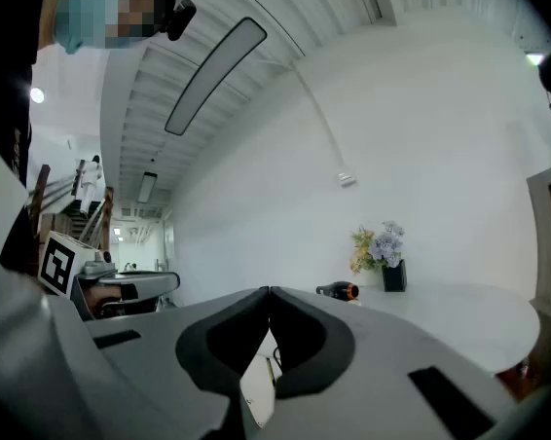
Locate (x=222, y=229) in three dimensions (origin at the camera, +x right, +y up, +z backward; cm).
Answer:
(-57.6, -10.4, -153.9)

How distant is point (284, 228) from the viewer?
3.385 feet

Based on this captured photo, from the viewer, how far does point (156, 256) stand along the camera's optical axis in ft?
12.473

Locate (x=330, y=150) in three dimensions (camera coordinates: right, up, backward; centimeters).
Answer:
(35.1, 43.7, -84.8)

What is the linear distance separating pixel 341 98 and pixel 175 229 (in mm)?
3293

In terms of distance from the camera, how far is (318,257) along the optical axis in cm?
85.5

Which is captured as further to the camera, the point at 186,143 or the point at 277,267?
the point at 186,143

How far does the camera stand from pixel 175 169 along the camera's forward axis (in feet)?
7.950

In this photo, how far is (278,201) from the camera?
108.1 cm

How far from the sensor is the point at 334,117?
83.1cm

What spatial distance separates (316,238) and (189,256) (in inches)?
82.93

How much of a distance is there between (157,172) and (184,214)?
3.549 ft

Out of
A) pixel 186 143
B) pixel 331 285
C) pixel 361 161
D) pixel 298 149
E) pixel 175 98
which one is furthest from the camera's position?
pixel 186 143

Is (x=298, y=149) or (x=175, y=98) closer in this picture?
(x=298, y=149)

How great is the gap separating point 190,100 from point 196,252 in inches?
73.79

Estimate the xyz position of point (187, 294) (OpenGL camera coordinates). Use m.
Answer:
(-1.501, -1.302, -2.155)

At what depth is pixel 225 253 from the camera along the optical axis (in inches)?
58.27

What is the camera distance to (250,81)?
123.1cm

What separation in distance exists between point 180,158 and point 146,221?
302.3 centimetres

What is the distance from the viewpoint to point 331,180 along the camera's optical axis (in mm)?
840

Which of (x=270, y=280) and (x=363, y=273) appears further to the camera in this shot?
(x=270, y=280)

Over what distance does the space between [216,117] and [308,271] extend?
2.073 m

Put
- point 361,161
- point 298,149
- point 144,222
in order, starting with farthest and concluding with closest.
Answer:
point 144,222, point 298,149, point 361,161
